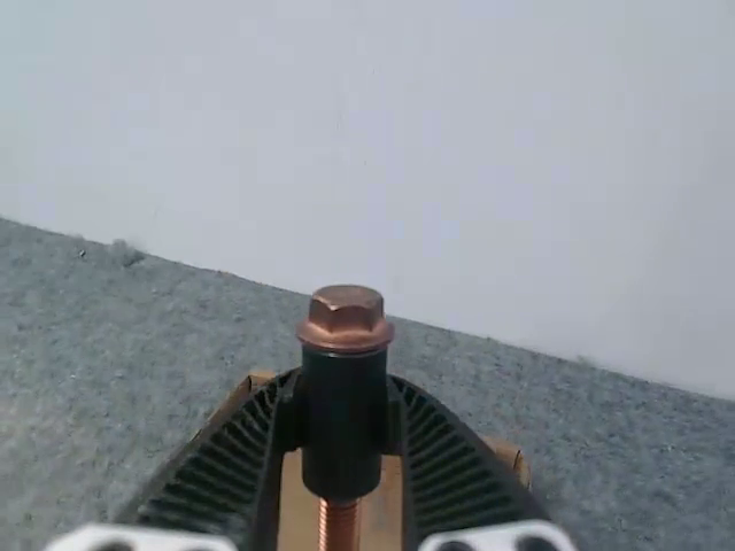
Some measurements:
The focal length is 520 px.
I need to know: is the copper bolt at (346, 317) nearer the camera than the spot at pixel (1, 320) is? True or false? True
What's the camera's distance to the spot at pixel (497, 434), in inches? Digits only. 12.2
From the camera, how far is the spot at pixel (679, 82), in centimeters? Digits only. 27.1
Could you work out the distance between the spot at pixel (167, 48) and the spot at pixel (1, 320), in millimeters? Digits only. 240
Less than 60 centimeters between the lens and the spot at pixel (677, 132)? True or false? True
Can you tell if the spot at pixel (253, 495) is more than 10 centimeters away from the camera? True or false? False
